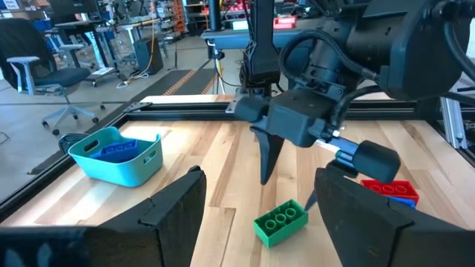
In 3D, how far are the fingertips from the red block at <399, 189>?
30.2 cm.

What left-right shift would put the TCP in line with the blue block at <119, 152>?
22.8 cm to the left.

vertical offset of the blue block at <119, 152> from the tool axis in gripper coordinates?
12.1 cm down.

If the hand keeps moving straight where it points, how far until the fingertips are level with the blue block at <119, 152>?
30.0 cm.

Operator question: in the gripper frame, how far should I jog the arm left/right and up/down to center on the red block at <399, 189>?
20.6 cm to the right and 12.3 cm down.

